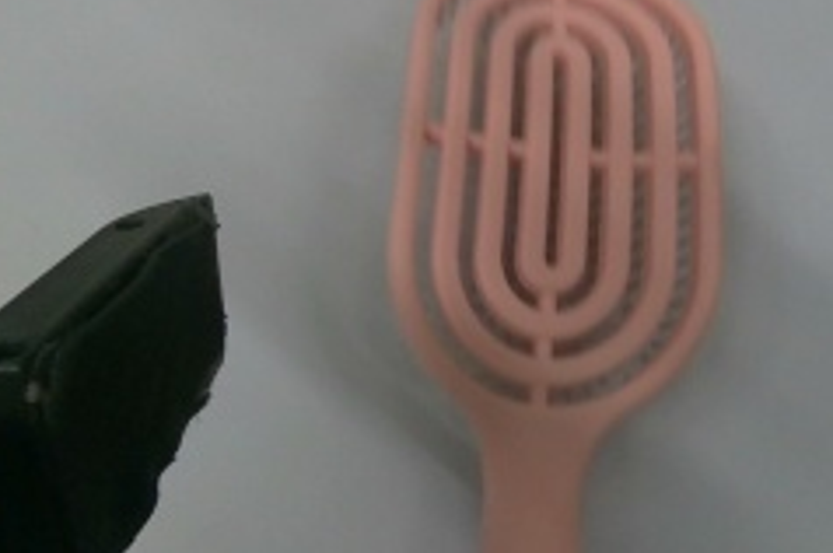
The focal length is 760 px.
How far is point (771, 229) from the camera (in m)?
0.21
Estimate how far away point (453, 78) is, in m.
0.17
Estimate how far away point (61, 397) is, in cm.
6.2
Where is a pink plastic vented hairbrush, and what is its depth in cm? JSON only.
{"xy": [558, 173], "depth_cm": 17.5}
